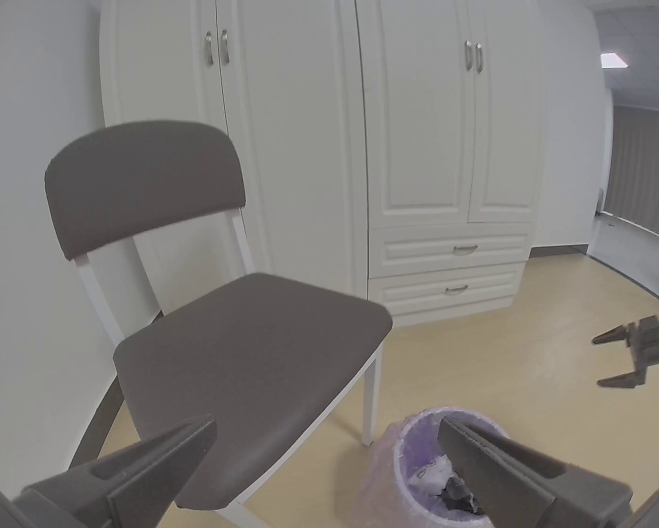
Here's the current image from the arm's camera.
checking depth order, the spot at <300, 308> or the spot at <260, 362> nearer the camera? The spot at <260, 362>
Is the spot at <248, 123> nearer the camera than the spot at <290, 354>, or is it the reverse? The spot at <290, 354>
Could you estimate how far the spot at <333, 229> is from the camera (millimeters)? 809 millimeters
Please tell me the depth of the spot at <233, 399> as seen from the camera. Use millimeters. 240 millimeters
